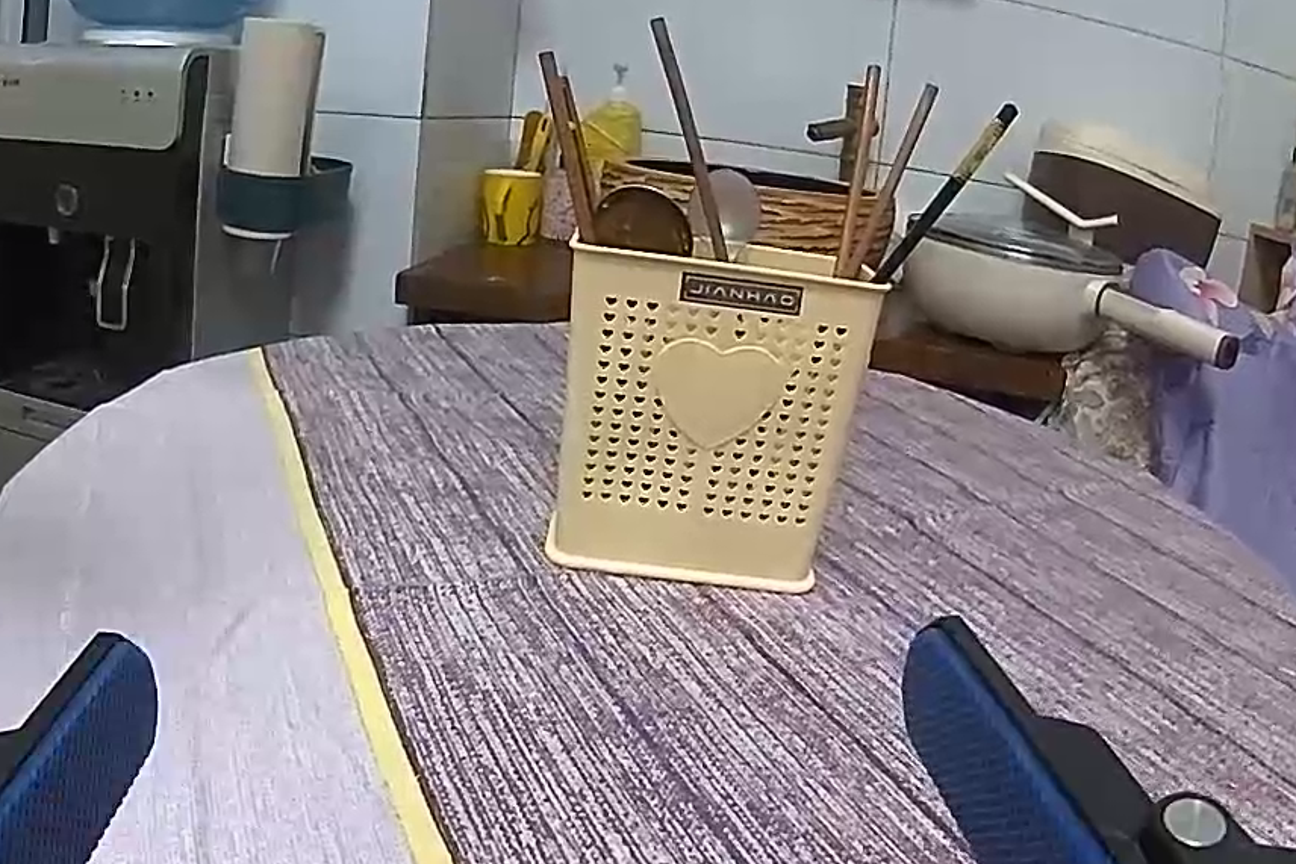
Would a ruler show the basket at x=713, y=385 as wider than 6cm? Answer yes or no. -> Yes
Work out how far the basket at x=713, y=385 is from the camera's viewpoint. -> The camera is 40.1cm from the basket at x=713, y=385.
